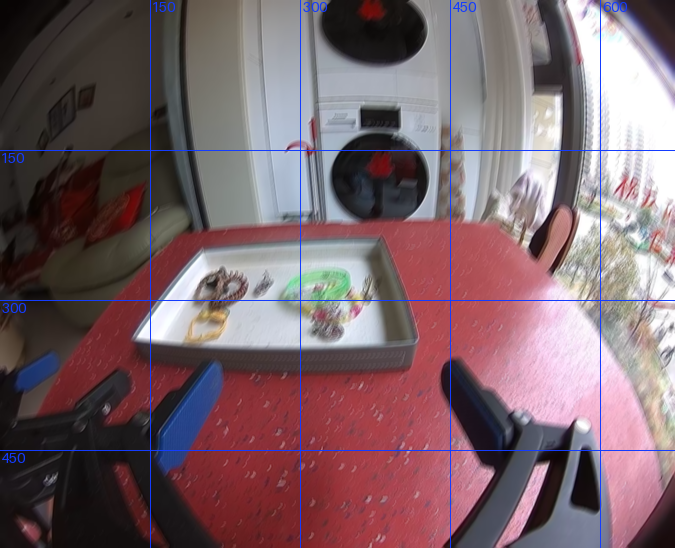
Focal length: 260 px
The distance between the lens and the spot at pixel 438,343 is 25.0 centimetres.
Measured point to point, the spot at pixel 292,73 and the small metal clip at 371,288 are 124.3 centimetres apart.
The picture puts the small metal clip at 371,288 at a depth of 32.7 centimetres.
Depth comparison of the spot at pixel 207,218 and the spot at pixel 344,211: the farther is the spot at pixel 344,211.
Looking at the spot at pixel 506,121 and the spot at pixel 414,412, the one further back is the spot at pixel 506,121.
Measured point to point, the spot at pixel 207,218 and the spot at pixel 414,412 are 119.3 centimetres apart.
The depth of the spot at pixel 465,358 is 22.8 centimetres.
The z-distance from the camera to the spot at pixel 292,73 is 94.4 centimetres.
